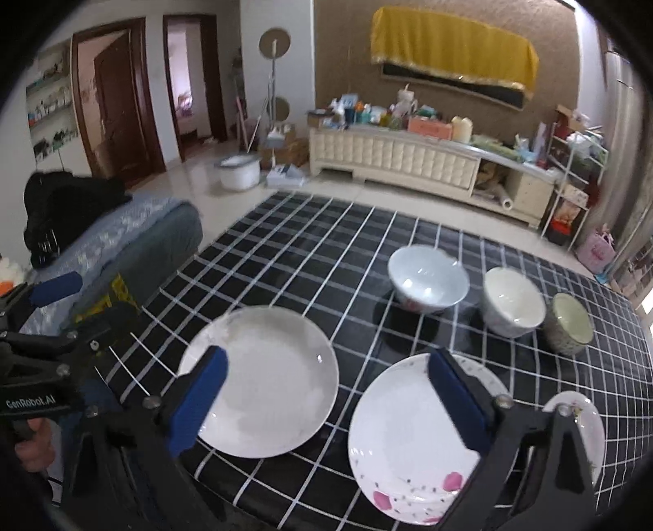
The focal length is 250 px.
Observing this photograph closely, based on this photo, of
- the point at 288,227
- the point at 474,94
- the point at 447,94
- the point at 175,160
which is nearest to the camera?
the point at 288,227

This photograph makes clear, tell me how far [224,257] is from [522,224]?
1.858 meters

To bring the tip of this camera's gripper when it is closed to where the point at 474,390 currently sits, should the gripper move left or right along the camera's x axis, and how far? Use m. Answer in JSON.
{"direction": "right", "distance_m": 0.054}

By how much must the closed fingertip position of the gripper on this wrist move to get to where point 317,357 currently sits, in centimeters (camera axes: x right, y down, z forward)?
(-1.2, 5.0, 13.3)

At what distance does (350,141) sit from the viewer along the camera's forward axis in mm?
1472

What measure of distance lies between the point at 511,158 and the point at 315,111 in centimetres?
131.9

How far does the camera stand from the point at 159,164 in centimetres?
218.8

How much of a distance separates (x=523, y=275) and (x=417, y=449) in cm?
39.4

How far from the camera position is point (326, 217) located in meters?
0.514

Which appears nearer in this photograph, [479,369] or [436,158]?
[479,369]

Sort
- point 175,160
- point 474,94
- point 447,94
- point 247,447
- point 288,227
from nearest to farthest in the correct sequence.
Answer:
point 247,447
point 288,227
point 474,94
point 447,94
point 175,160

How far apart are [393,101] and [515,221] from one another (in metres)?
1.232

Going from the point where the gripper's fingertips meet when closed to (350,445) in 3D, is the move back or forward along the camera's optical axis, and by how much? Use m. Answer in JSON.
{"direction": "forward", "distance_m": 0.054}

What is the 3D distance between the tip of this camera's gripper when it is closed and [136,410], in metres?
0.098

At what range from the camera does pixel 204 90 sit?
2.520 m

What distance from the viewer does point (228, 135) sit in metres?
2.966

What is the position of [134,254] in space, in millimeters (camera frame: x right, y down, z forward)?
(-488, -58, 496)

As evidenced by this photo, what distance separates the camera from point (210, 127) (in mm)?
2869

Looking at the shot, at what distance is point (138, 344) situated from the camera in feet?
0.940

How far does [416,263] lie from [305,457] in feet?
0.960

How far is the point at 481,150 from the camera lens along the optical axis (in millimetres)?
1174

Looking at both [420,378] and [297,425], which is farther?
[420,378]

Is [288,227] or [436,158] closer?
[288,227]

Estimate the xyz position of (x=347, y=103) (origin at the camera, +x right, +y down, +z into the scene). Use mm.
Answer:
(143, -1236, 1465)

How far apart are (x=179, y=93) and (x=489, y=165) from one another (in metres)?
4.695

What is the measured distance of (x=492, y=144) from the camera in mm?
1145

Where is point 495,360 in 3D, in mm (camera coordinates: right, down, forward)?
(229, 112, 269)
